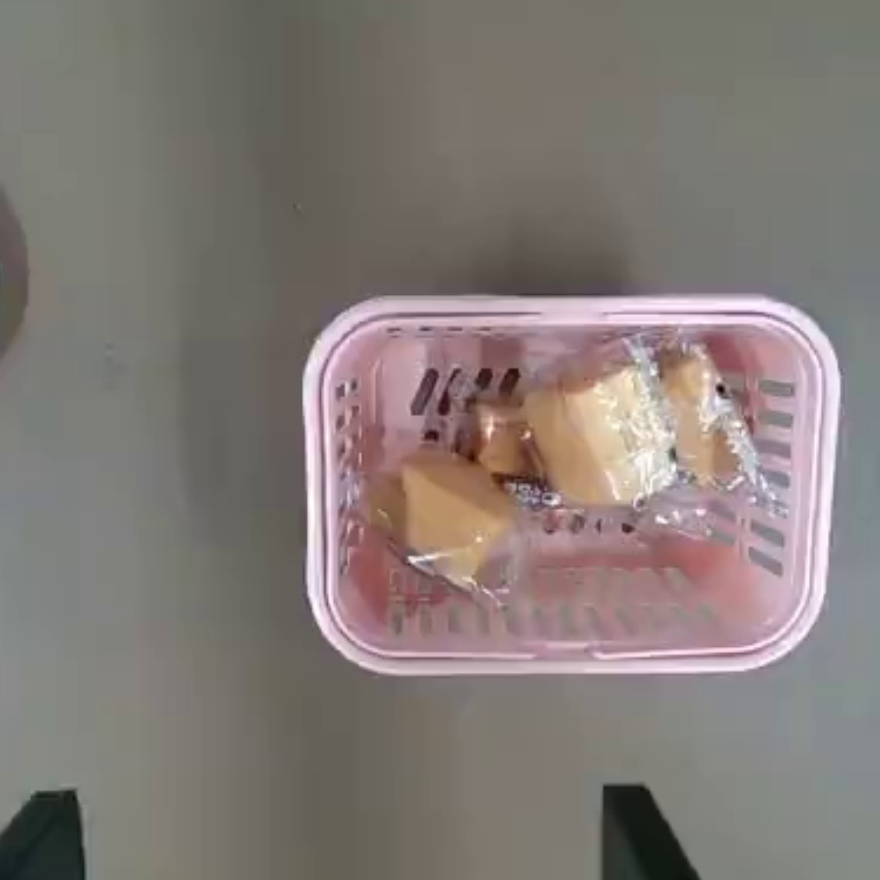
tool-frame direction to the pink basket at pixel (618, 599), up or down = down
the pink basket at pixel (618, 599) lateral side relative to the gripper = right
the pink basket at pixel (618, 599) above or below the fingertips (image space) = above
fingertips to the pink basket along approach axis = 0.414 m
